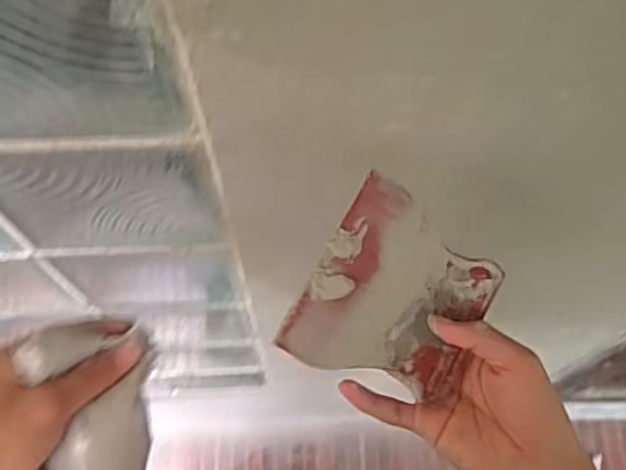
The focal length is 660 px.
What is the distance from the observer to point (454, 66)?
0.400 metres

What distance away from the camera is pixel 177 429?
5.751ft

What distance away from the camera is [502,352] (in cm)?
38.7

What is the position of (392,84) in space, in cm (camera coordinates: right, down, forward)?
(4.9, -9.3, 40.9)

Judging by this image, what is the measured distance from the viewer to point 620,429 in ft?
5.804

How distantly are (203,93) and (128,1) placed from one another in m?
0.083

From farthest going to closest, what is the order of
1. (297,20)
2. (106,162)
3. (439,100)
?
(106,162)
(439,100)
(297,20)

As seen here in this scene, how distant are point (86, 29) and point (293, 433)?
155.2 cm

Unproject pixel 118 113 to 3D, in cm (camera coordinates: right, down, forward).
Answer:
(-12.9, -8.0, 43.7)

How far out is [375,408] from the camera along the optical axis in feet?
1.329

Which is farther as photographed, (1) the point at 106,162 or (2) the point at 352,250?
(1) the point at 106,162

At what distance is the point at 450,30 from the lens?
1.211 ft

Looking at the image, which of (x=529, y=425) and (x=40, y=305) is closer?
(x=529, y=425)

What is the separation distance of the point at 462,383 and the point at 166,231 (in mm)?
315

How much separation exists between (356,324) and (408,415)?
0.223 ft

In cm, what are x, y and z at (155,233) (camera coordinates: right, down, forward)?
(-14.7, -0.1, 61.3)

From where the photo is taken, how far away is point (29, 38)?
0.355m

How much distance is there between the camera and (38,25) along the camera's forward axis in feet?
1.139

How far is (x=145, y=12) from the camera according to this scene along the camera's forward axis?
345 mm

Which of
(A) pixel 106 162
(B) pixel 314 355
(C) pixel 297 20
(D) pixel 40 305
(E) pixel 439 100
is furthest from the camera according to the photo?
(D) pixel 40 305

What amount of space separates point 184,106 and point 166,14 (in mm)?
83

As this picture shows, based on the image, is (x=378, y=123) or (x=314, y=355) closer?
(x=314, y=355)

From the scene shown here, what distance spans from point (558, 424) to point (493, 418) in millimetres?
37
